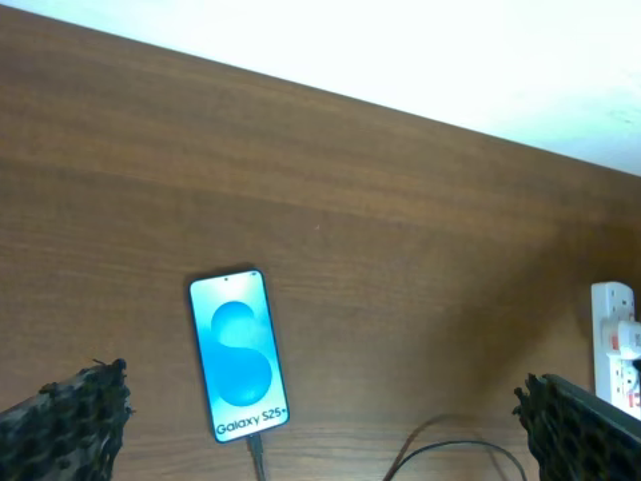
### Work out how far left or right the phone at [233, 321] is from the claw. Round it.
Left by 4 inches

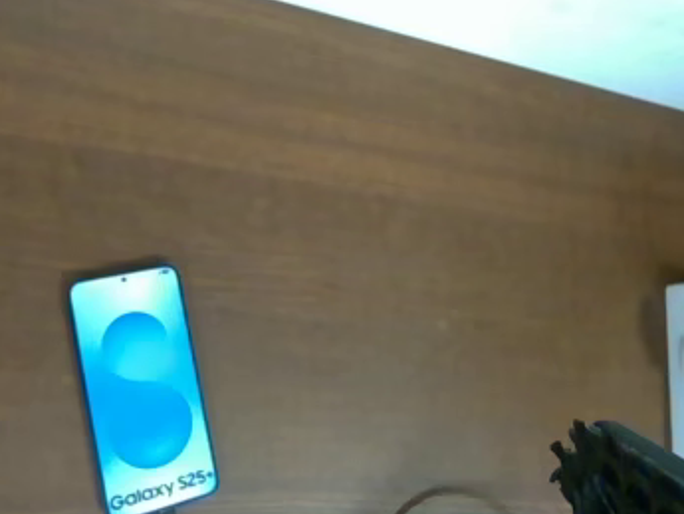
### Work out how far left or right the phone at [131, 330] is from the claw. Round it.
Left by 4 inches

